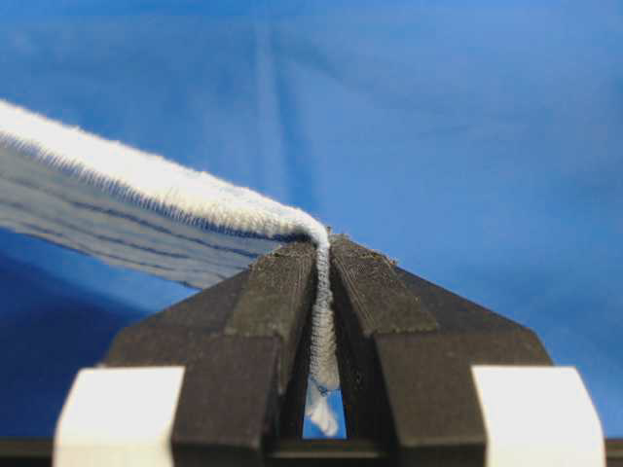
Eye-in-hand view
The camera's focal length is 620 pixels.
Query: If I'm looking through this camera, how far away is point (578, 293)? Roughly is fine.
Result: 33 cm
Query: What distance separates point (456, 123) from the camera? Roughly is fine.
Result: 37 cm
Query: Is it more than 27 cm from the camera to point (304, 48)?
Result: Yes
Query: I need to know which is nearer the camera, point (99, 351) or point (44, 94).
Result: Point (99, 351)
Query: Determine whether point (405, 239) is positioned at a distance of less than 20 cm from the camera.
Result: No
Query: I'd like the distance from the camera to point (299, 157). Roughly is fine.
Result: 36 cm
